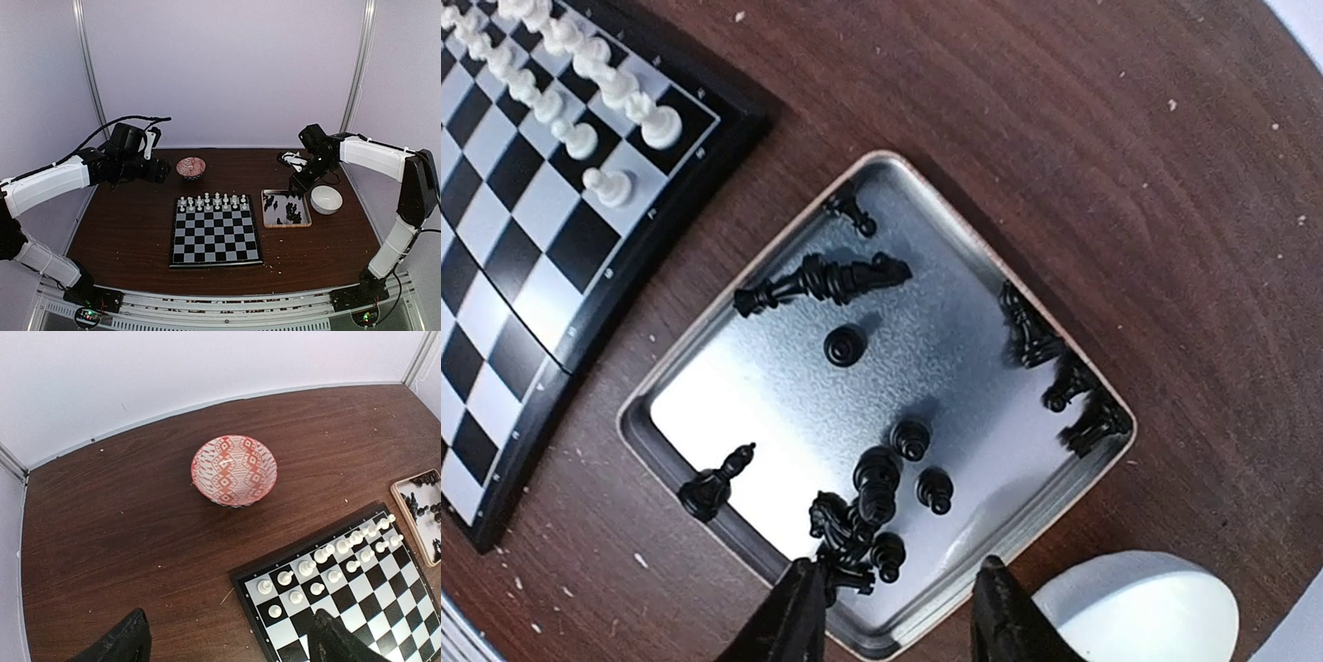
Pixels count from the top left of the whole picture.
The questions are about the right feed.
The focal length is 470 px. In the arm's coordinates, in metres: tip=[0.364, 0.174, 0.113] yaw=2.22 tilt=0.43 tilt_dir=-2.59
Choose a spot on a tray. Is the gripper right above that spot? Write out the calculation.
Tray: pixel (653, 415)
Where the gripper would land: (884, 463)
Error right in the picture ≈ -0.102 m
Error up in the picture ≈ 0.019 m
Picture right, in the arm's axes = (cos(yaw), sin(yaw)) = (cos(2.22), sin(2.22)) = (-0.605, 0.797)
Picture up, in the arm's axes = (-sin(yaw), cos(yaw)) = (-0.797, -0.605)
Move = error right × picture right + error up × picture up = -0.102 × (-0.605, 0.797) + 0.019 × (-0.797, -0.605) = (0.047, -0.093) m
Target = tip + move = (0.364, 0.174) + (0.047, -0.093) = (0.411, 0.081) m
Distance to move = √(0.047² + (-0.093)²) = 0.104 m
Lined up (within 0.02 m)? 0.104 ≥ 0.02, so no
